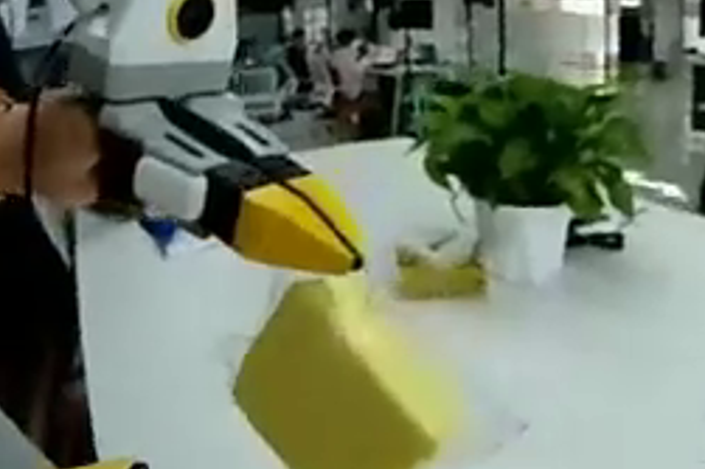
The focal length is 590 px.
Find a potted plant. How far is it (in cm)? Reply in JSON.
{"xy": [526, 150], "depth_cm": 81.1}
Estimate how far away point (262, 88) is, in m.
5.82
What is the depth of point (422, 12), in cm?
560.7
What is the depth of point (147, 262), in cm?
103.8
